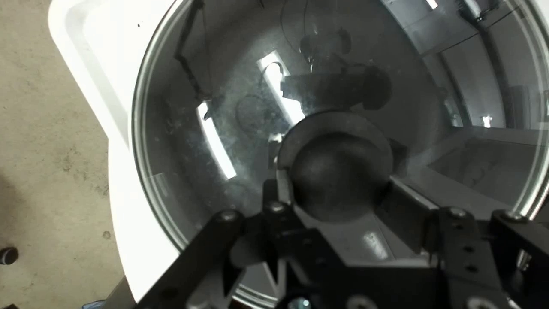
- Find the distance between pixel (451,260) and the camera. Reply in plain English.
- The depth is 9.3 cm.
- What's the depth of pixel (89,43) in this frame? Reply in plain English.
- Estimated at 31.3 cm.
- Estimate how far from the lens pixel (331,278) is. Reply in plain English.
- Pixel (331,278) sits about 8.3 cm away.
- Pixel (528,112) closer than pixel (75,147)? True or false?
- True.
- Is the camera closer to pixel (455,193) than to pixel (289,191)? True or false?
- False.
- Say how far pixel (528,112) is from pixel (75,147). Reply in plain English.
- Best guess: 145.3 cm.
- What is the direct line distance between pixel (331,278) and pixel (455,193)? Reply in plain English.
- approx 14.4 cm
